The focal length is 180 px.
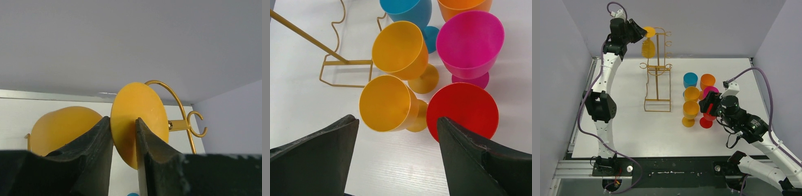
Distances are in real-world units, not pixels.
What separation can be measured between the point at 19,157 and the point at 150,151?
0.055 meters

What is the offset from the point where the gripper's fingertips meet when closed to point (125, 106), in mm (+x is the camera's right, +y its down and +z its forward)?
(2, -11, -6)

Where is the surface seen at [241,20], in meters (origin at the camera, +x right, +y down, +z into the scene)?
(0.201, -0.141, 0.323)

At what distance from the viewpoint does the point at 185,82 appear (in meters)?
0.596

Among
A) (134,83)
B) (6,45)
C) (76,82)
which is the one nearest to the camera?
(134,83)

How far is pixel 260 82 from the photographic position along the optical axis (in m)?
0.701

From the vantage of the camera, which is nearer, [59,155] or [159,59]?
[59,155]

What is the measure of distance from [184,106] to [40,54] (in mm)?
676

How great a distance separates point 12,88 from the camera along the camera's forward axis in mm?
426

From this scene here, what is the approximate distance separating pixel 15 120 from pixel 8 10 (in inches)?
9.98

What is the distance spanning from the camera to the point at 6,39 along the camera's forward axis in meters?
0.269

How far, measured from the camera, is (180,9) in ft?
0.887

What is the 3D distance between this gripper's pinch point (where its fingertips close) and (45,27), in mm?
205

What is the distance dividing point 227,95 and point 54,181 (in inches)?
34.44

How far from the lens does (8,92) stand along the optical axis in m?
0.405

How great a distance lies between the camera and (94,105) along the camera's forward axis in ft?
1.752

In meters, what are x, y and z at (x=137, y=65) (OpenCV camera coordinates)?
(0.016, -0.076, 0.422)

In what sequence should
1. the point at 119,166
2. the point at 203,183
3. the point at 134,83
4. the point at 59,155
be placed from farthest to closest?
the point at 119,166 → the point at 134,83 → the point at 59,155 → the point at 203,183

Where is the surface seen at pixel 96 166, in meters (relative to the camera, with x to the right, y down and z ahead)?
(-0.015, 0.030, 0.078)

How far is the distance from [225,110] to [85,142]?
0.836 metres

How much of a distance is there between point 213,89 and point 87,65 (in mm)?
540

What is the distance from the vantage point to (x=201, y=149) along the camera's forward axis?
2.637 ft

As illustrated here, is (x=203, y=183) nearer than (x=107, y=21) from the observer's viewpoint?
Yes

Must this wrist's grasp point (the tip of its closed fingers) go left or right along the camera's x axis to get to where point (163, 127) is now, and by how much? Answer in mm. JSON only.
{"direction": "right", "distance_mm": 36}

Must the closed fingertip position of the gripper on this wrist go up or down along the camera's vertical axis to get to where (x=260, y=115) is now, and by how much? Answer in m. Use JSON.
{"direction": "down", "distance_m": 0.054}

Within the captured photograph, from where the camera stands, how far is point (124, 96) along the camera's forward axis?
146 millimetres

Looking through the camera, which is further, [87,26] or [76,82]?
[76,82]
